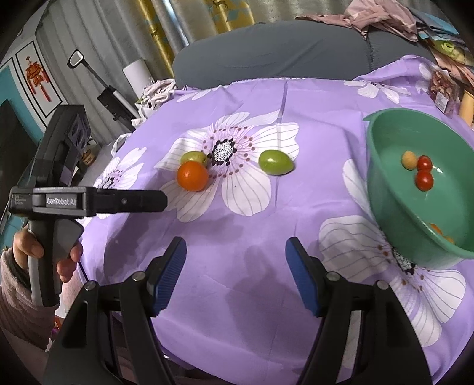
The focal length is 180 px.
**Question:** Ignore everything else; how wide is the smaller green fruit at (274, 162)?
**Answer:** Approximately 4.5 cm

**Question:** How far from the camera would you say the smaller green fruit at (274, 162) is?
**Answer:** Approximately 22.4 cm

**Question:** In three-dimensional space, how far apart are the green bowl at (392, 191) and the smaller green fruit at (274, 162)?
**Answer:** Approximately 14.9 cm

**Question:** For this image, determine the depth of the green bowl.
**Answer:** Approximately 9.8 cm

